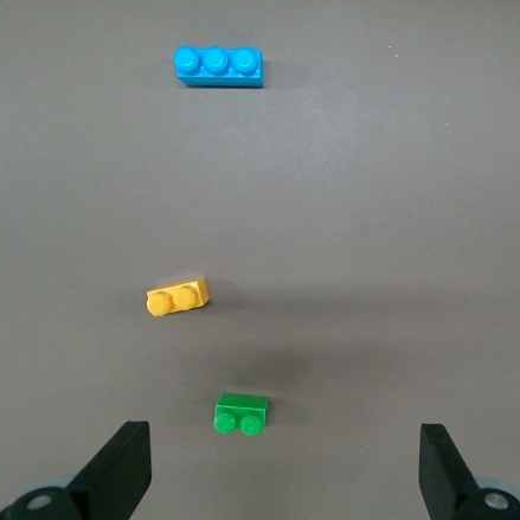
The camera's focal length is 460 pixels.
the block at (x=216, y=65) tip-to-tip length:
95 millimetres
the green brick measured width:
63 millimetres
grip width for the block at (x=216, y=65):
43 millimetres
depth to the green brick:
564 millimetres
